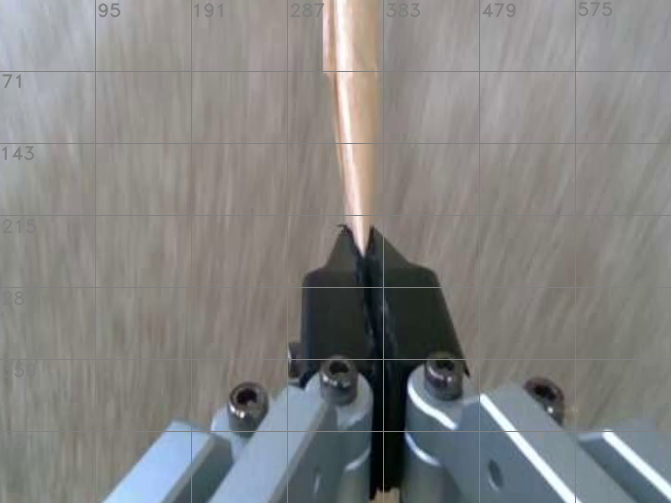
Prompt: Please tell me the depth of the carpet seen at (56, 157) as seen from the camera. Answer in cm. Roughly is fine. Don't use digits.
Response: twenty-three centimetres

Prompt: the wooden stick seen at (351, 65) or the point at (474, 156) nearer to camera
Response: the wooden stick seen at (351, 65)

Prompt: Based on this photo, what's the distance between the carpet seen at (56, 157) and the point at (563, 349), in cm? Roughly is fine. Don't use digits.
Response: twenty-five centimetres

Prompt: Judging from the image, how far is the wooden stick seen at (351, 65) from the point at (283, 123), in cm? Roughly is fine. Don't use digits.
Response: ten centimetres

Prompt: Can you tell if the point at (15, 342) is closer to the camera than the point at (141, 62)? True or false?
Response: true

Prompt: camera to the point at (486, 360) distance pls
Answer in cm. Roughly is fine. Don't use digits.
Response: eighteen centimetres

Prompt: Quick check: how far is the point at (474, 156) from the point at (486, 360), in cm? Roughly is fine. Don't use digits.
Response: eight centimetres

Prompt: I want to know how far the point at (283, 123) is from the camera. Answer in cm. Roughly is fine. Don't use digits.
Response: twenty-three centimetres

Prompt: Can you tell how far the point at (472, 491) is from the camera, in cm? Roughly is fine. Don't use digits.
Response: eight centimetres

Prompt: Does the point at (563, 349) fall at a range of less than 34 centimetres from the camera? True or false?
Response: true

